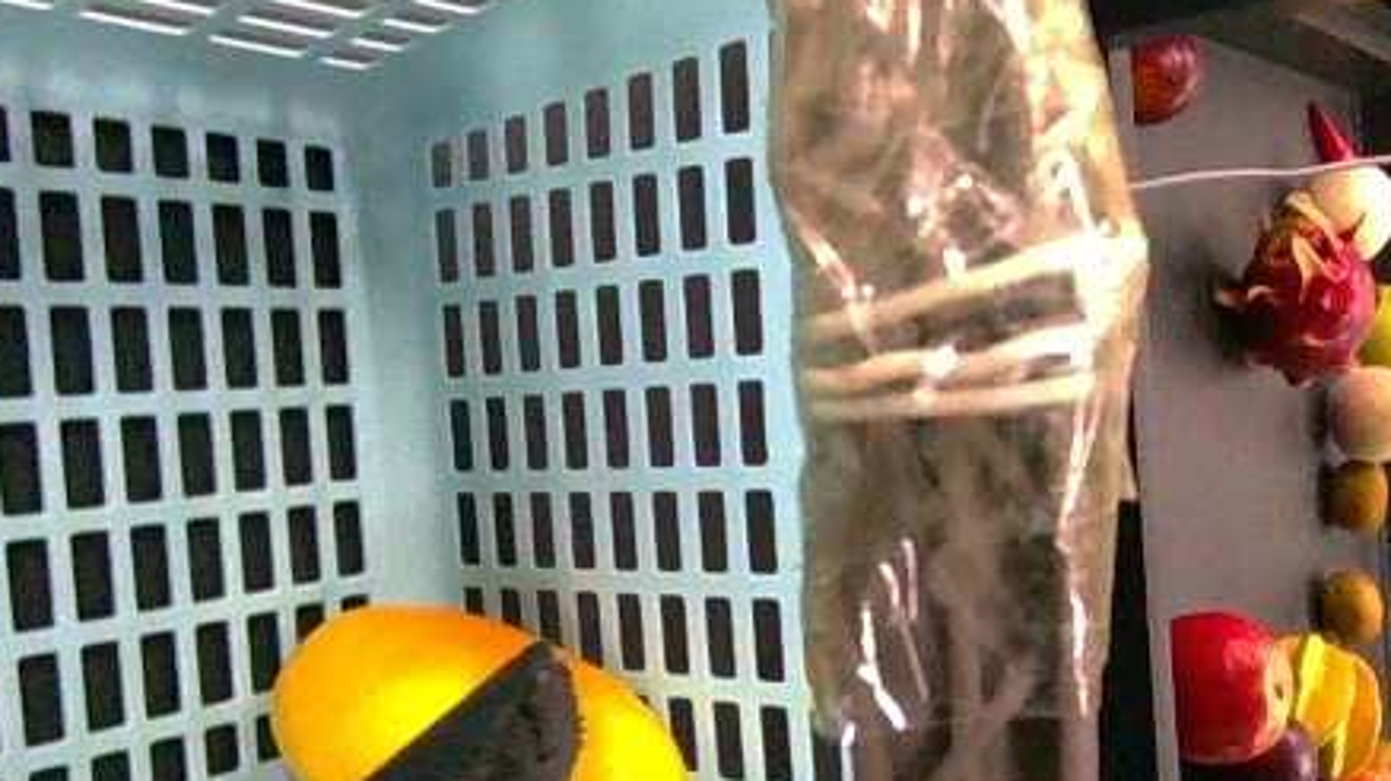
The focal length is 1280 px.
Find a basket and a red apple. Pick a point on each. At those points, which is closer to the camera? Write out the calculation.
Basket: at (319, 265), depth ~ 35.7 cm
Red apple: at (1230, 665), depth ~ 81.4 cm
Compare the depths: 35.7 < 81.4
Answer: basket
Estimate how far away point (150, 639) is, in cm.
31.6
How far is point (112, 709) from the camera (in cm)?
30.9
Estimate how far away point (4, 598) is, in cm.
29.0
